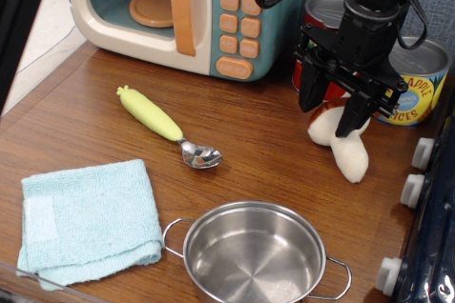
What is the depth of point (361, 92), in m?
0.456
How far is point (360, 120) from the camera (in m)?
0.467
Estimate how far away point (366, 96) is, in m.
0.450
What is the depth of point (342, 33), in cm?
44.2
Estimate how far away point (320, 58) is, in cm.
47.6
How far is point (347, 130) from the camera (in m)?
0.481
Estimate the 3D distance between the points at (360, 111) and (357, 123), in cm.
1.2
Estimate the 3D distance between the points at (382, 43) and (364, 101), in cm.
4.5
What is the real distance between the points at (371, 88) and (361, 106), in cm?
1.5
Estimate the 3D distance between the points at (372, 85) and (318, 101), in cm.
7.0
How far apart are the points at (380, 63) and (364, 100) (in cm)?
3.2
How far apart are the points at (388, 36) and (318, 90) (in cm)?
7.7
